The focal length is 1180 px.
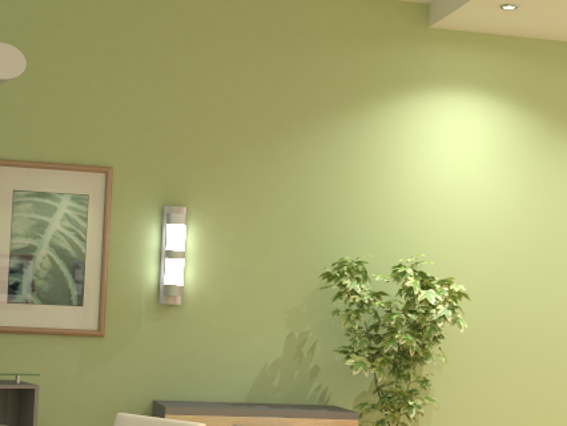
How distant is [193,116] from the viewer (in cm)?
707

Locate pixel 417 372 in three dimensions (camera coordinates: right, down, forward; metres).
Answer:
(0.83, 0.99, 7.33)

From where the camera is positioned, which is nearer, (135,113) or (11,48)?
(11,48)

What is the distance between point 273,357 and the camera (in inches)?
279

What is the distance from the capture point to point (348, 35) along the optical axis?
737 centimetres

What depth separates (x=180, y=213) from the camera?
22.5 feet

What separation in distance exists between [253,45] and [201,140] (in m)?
0.67

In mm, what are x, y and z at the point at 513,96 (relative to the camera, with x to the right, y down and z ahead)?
(1456, -738, 7628)

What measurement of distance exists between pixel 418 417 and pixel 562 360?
40.7 inches

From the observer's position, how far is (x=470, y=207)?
24.6 ft

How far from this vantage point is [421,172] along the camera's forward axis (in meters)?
7.43

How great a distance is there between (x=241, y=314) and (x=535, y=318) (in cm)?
192

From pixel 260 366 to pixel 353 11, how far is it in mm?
2265

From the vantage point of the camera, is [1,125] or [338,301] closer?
[1,125]

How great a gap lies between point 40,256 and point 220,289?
3.55ft

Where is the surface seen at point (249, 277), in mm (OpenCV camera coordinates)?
(-206, 389, 7091)

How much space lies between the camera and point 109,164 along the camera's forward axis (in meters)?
6.92

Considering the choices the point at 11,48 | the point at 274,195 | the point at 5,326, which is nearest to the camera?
the point at 11,48

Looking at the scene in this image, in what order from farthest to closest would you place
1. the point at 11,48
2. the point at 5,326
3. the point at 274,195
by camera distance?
the point at 274,195
the point at 5,326
the point at 11,48

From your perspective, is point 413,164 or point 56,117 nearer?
point 56,117

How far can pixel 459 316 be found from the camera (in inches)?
271

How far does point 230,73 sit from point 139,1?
69 cm

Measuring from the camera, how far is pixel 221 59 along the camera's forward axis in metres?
7.14
